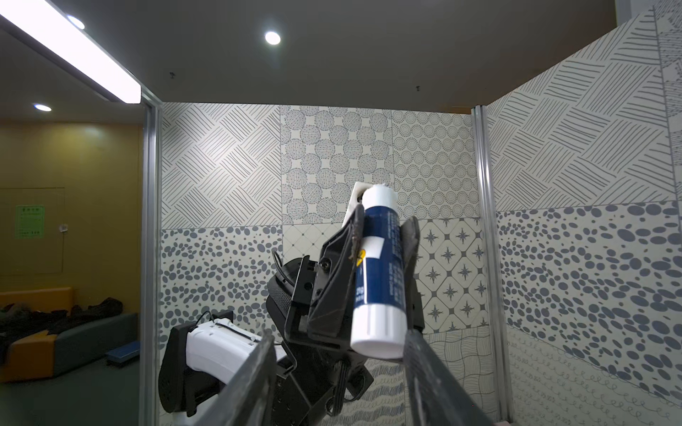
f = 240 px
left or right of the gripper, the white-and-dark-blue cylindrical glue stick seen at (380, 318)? right
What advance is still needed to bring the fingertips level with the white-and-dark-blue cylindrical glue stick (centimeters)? 1.0
